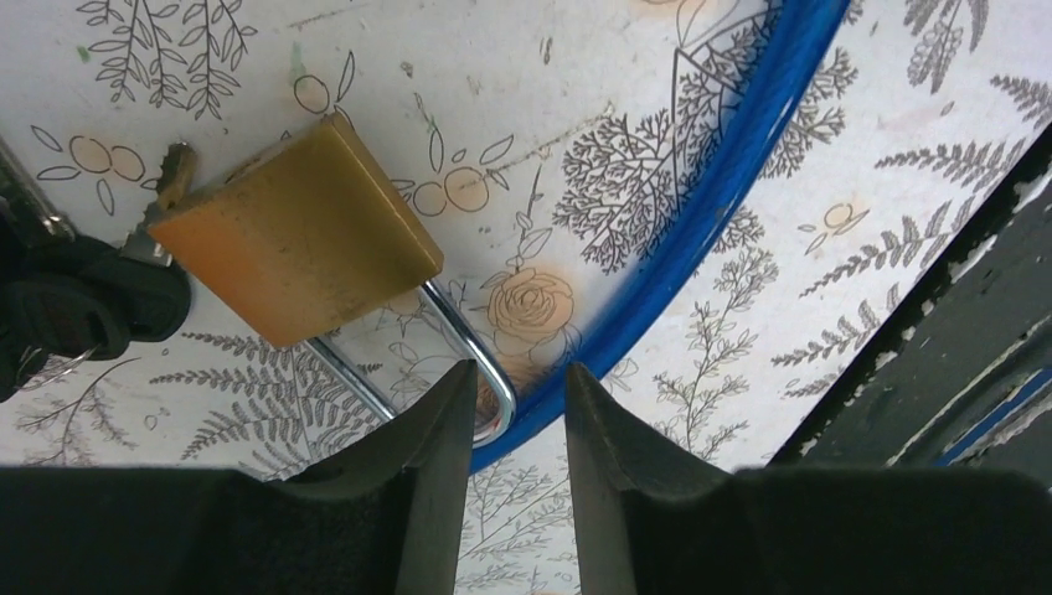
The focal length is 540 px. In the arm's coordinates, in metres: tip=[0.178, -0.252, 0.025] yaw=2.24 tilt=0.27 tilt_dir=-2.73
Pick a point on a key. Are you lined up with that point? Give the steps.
Key: at (63, 316)
Going straight down, the gripper lands at: (516, 323)
Gap right in the image ≈ -0.116 m
Gap up in the image ≈ 0.021 m
Image right, in the arm's axes = (cos(yaw), sin(yaw)) = (cos(2.24), sin(2.24)) = (-0.620, 0.784)
Image up, in the arm's axes = (-sin(yaw), cos(yaw)) = (-0.784, -0.620)
Move = gap right · image right + gap up · image up = -0.116 · (-0.620, 0.784) + 0.021 · (-0.784, -0.620) = (0.055, -0.104) m
Target = tip + move = (0.178, -0.252) + (0.055, -0.104) = (0.233, -0.356) m
Distance to move = √(0.055² + (-0.104)²) = 0.118 m
Lined up (within 0.02 m)? 0.118 ≥ 0.02, so no
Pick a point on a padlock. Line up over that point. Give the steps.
Padlock: at (300, 238)
Going straight down, the gripper lands at: (516, 323)
Gap right in the image ≈ -0.051 m
Gap up in the image ≈ 0.042 m
Image right, in the arm's axes = (cos(yaw), sin(yaw)) = (cos(2.24), sin(2.24)) = (-0.620, 0.784)
Image up, in the arm's axes = (-sin(yaw), cos(yaw)) = (-0.784, -0.620)
Move = gap right · image right + gap up · image up = -0.051 · (-0.620, 0.784) + 0.042 · (-0.784, -0.620) = (-0.001, -0.066) m
Target = tip + move = (0.178, -0.252) + (-0.001, -0.066) = (0.177, -0.318) m
Distance to move = √((-0.001)² + (-0.066)²) = 0.066 m
Lined up already (within 0.02 m)? 0.066 ≥ 0.02, so no
